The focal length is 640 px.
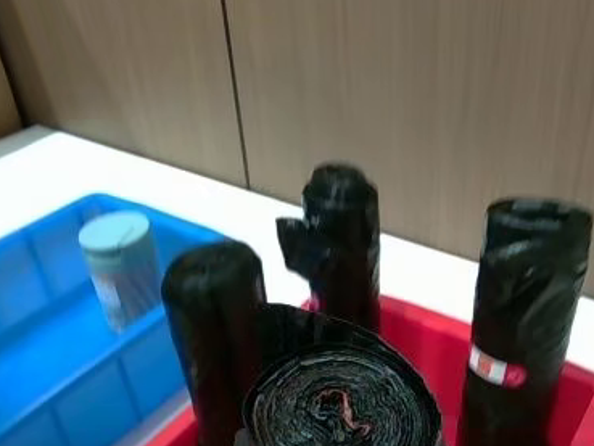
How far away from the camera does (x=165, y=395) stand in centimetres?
41.2

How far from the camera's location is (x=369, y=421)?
0.13 m

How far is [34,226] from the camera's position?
0.48m

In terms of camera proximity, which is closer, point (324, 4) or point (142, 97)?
point (324, 4)

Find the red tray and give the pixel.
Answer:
[569,425]

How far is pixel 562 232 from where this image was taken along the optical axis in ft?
0.84

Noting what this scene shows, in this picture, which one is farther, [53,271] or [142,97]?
[142,97]

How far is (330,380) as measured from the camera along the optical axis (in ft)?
0.46

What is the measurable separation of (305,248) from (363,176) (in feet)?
0.15

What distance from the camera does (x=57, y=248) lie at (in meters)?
0.50

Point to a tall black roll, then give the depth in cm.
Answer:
(342,425), 13.0 cm

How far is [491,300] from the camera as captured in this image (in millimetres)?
274

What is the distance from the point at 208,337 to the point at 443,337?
0.507ft

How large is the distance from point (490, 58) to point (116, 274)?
0.979 feet

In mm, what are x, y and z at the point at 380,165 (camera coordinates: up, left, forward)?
(49, -72, 544)

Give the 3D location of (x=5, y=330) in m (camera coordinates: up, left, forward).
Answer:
(-0.082, 0.220, 0.484)

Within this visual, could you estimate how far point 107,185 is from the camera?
0.70 meters

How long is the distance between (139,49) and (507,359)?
52.7cm

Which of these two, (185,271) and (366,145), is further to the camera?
(366,145)
